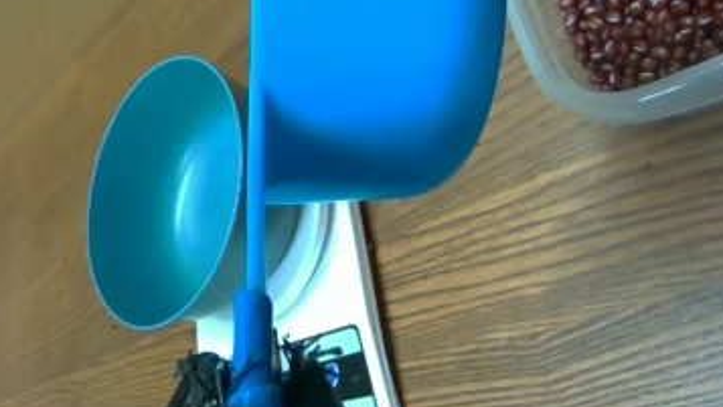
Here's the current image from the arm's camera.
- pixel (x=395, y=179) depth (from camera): 11.3 cm
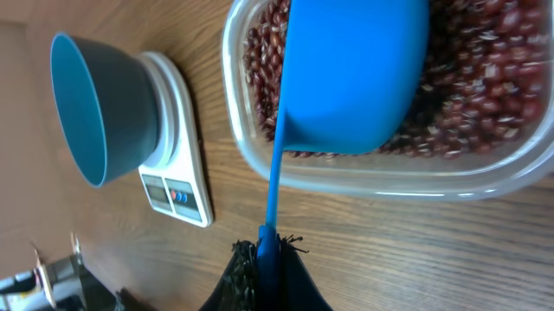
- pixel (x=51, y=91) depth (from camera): 78.0 cm
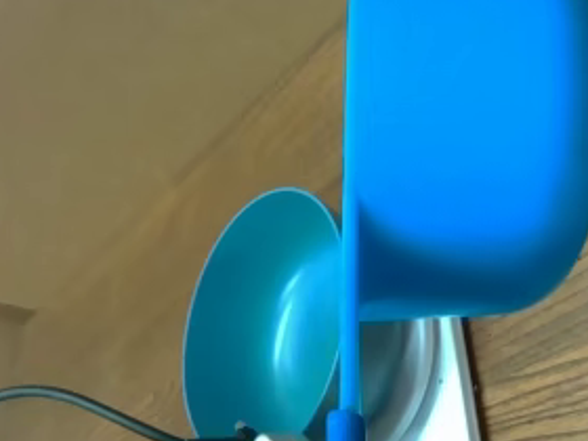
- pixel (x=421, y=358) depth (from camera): 37.7 cm
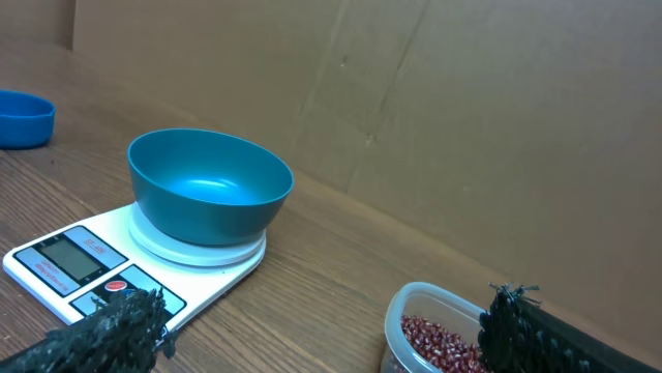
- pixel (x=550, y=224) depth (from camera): 54.2 cm
